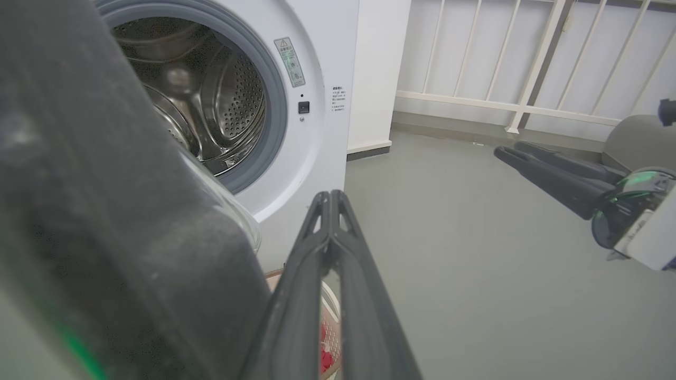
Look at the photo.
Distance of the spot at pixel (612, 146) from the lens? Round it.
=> 1.3 m
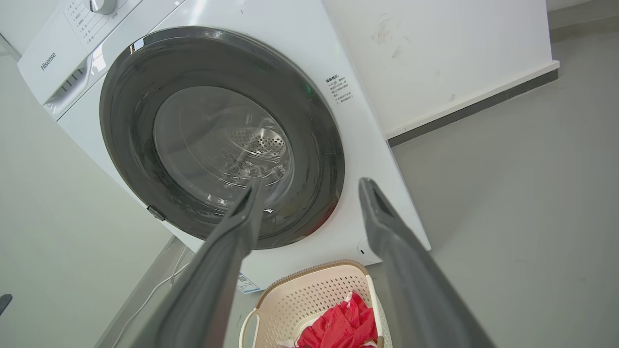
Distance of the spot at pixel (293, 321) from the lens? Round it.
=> 0.6 m
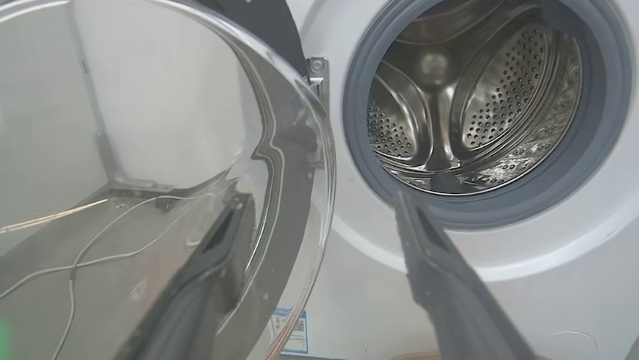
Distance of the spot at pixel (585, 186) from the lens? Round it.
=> 0.5 m
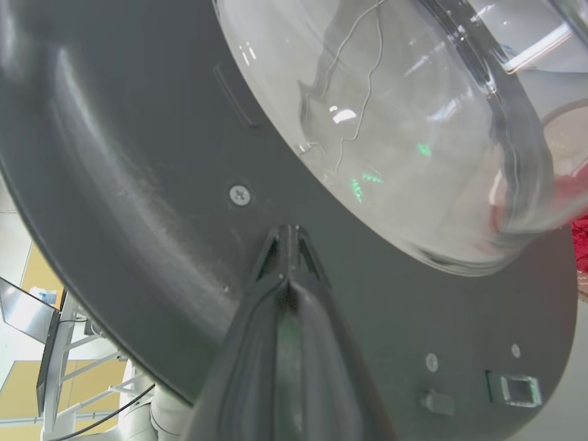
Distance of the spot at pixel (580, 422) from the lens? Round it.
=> 0.4 m
